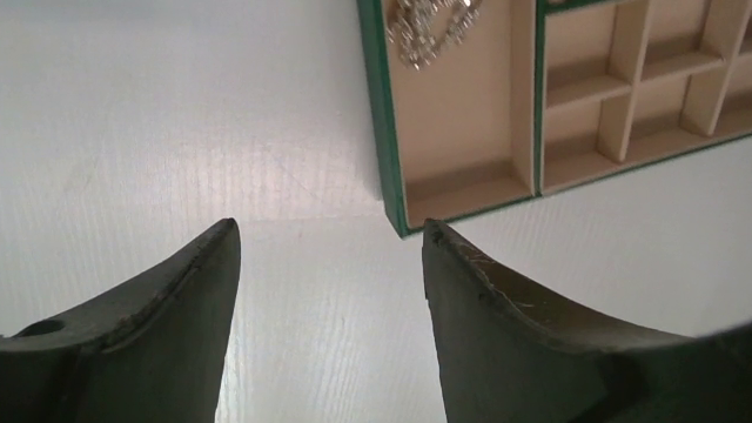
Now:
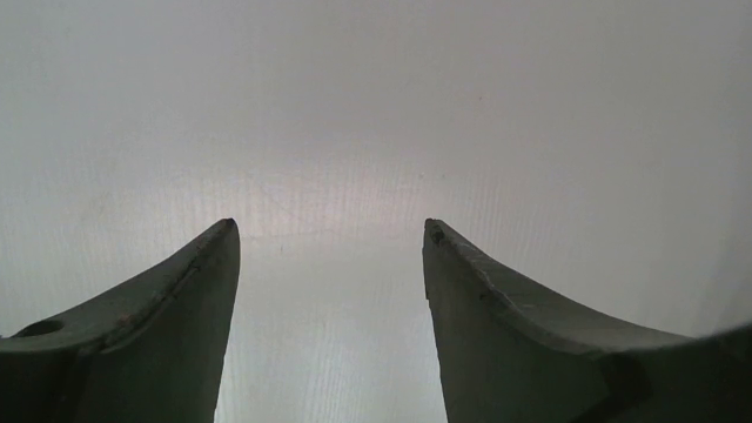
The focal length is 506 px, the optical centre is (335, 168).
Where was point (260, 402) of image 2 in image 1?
[264, 395]
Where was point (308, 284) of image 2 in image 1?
[327, 275]
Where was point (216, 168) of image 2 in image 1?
[228, 137]
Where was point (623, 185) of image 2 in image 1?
[698, 183]
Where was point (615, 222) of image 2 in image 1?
[681, 225]
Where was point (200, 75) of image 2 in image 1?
[212, 22]
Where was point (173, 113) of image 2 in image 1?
[177, 67]
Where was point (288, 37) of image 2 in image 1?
out of view
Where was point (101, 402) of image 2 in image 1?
on the gripper
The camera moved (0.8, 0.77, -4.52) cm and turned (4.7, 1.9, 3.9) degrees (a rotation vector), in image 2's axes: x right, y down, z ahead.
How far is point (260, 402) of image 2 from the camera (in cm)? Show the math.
Same point in image 1: (264, 395)
Lens distortion: small
Without the rotation = (264, 395) rotated by (-4.7, -1.9, -3.9) degrees = (261, 453)
Shift in y = 453 - 402 = 51 px
Pixels from centre = 453 - 168 = 285 px
Depth = (focal length * move down - pixels from centre * move ahead) / shift = (506 * 0.77 - 285 * (-4.52)) / 51 = (389.62 - (-1288.2)) / 51 = 1677.82 / 51 = 32.9 cm
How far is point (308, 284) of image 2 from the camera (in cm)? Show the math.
Same point in image 1: (327, 275)
Lens distortion: small
Without the rotation = (327, 275) rotated by (-4.7, -1.9, -3.9) degrees = (319, 320)
Shift in y = 320 - 284 = 36 px
Pixels from centre = 320 - 168 = 152 px
Depth = (focal length * move down - pixels from centre * move ahead) / shift = (506 * 0.77 - 152 * (-4.52)) / 36 = (389.62 - (-687.04)) / 36 = 1076.66 / 36 = 29.9 cm
